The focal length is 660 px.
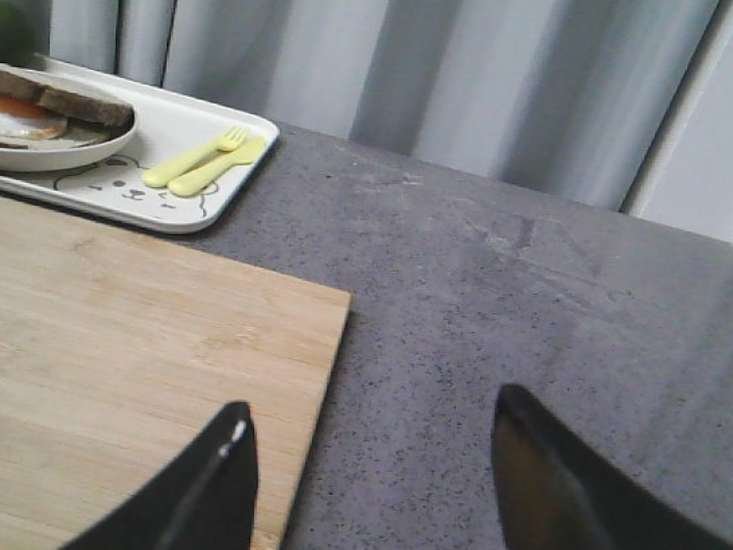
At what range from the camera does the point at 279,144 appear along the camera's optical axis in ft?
2.262

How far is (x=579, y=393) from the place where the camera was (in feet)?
1.446

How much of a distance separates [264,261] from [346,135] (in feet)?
1.088

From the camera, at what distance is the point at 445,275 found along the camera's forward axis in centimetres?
53.7

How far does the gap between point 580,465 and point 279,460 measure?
0.246 m

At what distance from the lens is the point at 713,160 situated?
27.46 inches

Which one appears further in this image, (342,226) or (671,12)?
(671,12)

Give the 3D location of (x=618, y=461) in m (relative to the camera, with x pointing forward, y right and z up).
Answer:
(0.392, 0.147, -0.109)

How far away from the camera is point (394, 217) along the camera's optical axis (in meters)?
0.606

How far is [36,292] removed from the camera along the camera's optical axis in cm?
37.6

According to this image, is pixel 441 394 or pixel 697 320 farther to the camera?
pixel 697 320

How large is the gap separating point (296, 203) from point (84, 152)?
0.174 m

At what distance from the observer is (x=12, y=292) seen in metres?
0.371

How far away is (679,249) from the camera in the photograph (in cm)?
69.6

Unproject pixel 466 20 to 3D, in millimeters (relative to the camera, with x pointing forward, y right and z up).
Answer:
(698, 105, 269)

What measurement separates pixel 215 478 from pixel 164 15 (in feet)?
2.408

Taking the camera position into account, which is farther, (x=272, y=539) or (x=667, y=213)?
(x=667, y=213)

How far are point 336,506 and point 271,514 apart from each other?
0.043 meters

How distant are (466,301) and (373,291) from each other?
7.4 cm

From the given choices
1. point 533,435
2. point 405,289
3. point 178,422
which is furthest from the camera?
point 405,289

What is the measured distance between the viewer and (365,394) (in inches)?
15.35

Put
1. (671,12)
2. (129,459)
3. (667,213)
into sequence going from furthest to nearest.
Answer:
(667,213), (671,12), (129,459)

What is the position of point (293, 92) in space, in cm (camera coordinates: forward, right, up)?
(76.8, -8.5, 21.3)
